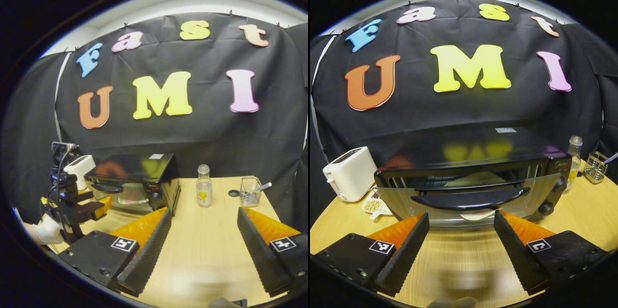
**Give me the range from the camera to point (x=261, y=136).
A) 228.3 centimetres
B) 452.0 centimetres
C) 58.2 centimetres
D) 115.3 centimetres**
C)

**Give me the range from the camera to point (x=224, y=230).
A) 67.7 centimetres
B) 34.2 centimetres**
B)

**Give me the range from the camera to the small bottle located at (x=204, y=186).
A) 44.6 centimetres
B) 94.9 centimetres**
A)

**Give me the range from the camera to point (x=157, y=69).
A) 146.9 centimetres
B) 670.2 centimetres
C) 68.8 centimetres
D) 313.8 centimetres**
C)

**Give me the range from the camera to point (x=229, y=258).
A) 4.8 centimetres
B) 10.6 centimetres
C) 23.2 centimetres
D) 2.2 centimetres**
C)

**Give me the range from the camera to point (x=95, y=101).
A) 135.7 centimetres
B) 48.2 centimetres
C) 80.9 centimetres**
C)

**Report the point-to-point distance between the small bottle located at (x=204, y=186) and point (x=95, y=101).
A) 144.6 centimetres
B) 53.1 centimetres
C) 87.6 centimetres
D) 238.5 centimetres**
C)

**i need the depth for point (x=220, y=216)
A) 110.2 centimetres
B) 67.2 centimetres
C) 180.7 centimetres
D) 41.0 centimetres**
D)

